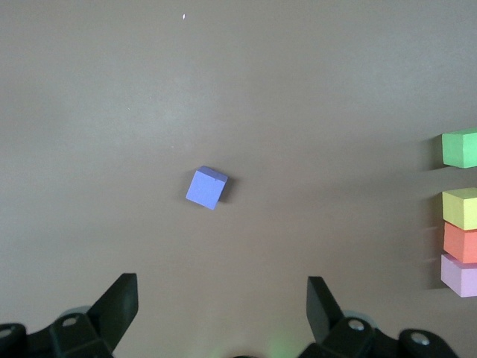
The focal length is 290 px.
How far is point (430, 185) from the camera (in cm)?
57.3
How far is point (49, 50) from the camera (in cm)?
57.3
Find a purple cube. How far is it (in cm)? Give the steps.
Position in the image: (207, 184)
Endpoints: (199, 203), (213, 170)
Span in pixels = √((213 - 199)² + (203 - 170)²) = 36 px
True span ≈ 7.0 cm
Depth = focal length × true span / span in pixels = 290 × 7.0 / 36 = 56.4 cm
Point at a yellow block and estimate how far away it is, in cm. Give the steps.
Position in the image: (459, 203)
Endpoints: (459, 189), (459, 227)
Span in pixels = 227 - 189 = 38 px
True span ≈ 7.2 cm
Depth = focal length × true span / span in pixels = 290 × 7.2 / 38 = 54.9 cm
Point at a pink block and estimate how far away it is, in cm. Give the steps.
Position in the image: (457, 275)
Endpoints: (459, 261), (459, 295)
Span in pixels = 295 - 261 = 34 px
True span ≈ 6.6 cm
Depth = focal length × true span / span in pixels = 290 × 6.6 / 34 = 56.3 cm
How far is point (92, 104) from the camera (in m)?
0.589
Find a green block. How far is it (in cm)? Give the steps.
Position in the image: (459, 145)
Endpoints: (459, 130), (459, 167)
Span in pixels = 167 - 130 = 37 px
True span ≈ 6.5 cm
Depth = focal length × true span / span in pixels = 290 × 6.5 / 37 = 50.9 cm
